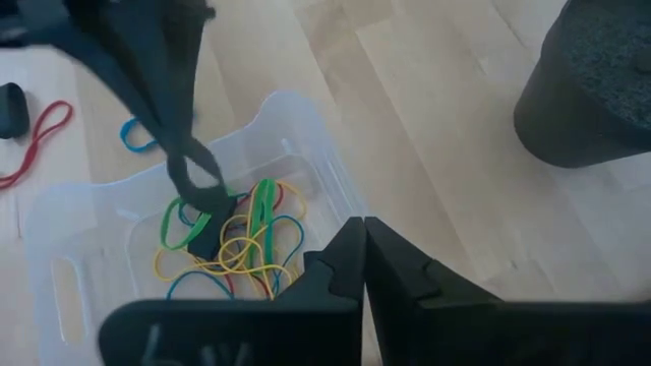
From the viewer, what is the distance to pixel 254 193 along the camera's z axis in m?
0.273

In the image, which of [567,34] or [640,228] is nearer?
[567,34]

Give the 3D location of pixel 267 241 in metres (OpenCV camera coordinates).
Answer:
(-0.045, 0.049, 0.260)

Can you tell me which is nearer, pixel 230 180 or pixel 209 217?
pixel 209 217

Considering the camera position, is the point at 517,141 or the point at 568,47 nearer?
the point at 568,47

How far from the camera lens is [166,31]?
0.507 ft

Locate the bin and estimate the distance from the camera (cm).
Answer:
[304,132], 29.9 cm

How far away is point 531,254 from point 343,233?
0.233 m

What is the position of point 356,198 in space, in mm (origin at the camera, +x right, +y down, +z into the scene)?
(28, 16, 277)

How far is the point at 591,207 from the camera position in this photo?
0.265 meters

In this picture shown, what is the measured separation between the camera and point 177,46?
0.168 m

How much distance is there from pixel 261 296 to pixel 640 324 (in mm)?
247

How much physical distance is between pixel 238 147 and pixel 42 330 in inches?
8.32

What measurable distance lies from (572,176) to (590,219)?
37mm

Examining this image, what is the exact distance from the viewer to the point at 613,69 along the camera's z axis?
20.6 cm

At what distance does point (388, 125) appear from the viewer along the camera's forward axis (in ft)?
0.974

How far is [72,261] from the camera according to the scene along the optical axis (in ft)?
0.895

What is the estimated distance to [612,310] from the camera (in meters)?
0.033
